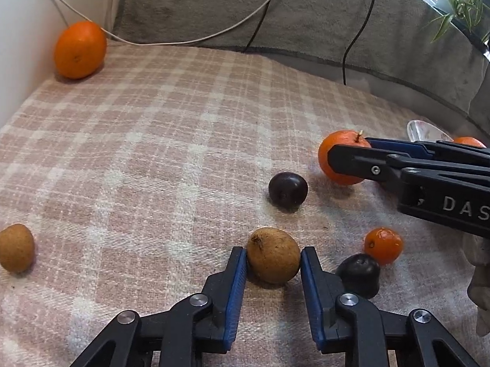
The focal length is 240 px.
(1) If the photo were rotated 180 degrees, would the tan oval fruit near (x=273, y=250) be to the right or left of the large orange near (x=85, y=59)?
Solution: left
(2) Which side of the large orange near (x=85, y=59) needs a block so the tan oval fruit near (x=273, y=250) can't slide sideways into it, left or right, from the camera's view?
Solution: right
